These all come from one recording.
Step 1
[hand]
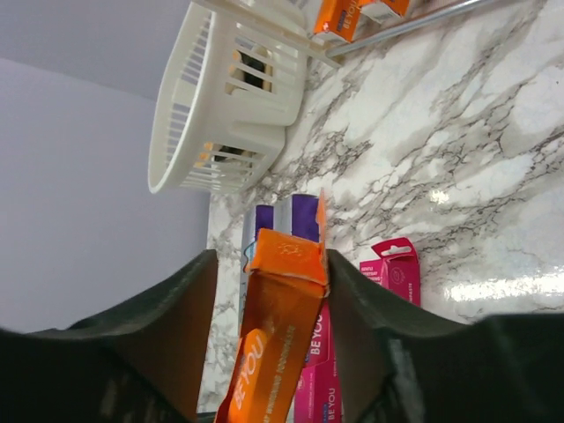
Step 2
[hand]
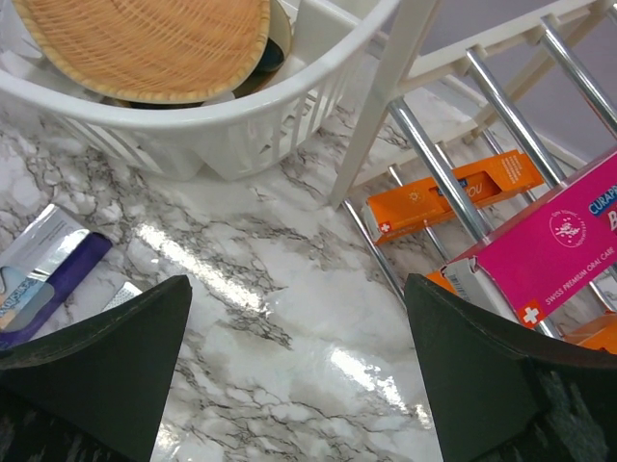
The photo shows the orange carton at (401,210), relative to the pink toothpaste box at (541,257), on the left.
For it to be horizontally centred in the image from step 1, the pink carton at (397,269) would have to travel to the left.
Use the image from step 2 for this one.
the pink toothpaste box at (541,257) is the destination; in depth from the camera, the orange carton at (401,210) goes closer
